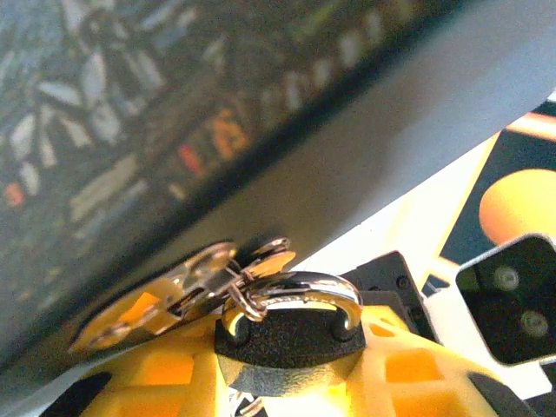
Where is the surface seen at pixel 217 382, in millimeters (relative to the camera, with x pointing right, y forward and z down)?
(-11, 62, 31)

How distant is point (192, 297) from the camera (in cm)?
6.1

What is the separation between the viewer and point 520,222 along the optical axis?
0.686 meters

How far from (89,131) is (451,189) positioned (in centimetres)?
82.7

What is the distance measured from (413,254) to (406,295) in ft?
2.144

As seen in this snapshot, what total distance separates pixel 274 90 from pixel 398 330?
63mm

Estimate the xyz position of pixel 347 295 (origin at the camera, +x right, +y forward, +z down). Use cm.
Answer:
(1.3, 6.5, 1.6)

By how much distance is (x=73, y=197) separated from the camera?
42 mm

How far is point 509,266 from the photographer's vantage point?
5.33 inches

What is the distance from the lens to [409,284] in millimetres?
168

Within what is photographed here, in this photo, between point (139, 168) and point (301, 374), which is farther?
point (301, 374)

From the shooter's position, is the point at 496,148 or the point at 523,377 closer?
the point at 523,377

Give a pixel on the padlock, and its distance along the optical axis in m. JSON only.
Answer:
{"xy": [291, 340], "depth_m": 0.071}

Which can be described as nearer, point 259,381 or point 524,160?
point 259,381

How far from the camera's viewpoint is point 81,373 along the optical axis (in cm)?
6.5

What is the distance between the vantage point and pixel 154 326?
0.210ft

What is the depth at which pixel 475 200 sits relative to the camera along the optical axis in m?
0.733

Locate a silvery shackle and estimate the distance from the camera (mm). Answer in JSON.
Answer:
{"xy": [300, 289], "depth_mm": 60}

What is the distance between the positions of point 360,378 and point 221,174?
49 millimetres
